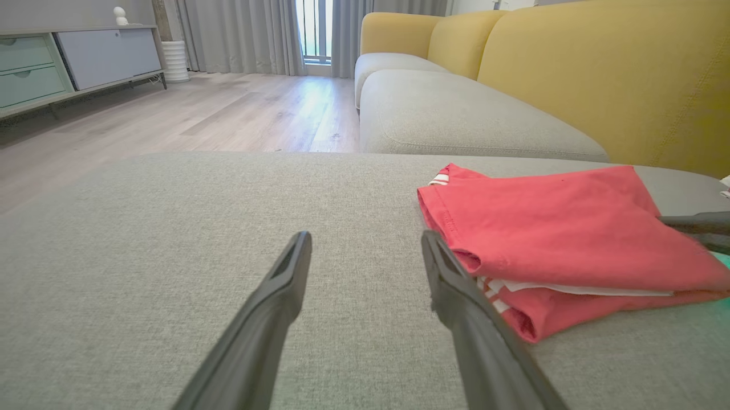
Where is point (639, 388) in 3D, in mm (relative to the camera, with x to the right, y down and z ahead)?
(151, 95, 143)

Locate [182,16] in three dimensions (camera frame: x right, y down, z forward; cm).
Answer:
(-201.2, -221.5, 295.1)

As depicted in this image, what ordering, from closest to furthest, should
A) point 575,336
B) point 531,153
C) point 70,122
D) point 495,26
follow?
point 575,336
point 531,153
point 495,26
point 70,122

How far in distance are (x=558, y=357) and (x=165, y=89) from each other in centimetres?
312.6

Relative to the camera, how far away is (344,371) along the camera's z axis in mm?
146

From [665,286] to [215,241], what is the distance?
32.2cm

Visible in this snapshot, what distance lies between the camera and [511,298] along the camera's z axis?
16.4 cm

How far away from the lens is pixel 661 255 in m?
0.18

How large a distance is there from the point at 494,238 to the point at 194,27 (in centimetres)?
407.0

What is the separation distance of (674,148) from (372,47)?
2380mm

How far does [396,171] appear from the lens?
1.121 feet

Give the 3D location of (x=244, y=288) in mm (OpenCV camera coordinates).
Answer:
(-80, 48, 183)

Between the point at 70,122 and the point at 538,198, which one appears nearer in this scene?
the point at 538,198

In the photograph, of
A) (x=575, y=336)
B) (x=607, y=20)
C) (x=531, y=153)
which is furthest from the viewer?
(x=607, y=20)

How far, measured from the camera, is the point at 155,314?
0.545 feet

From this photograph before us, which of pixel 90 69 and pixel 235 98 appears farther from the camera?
pixel 235 98

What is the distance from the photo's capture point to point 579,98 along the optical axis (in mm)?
765

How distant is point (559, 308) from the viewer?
0.17 m

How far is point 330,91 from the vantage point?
2.62m

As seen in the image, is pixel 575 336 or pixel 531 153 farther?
pixel 531 153

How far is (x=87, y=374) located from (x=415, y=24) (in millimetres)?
2811

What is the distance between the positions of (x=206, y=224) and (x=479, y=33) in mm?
1728

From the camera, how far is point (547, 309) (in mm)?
159
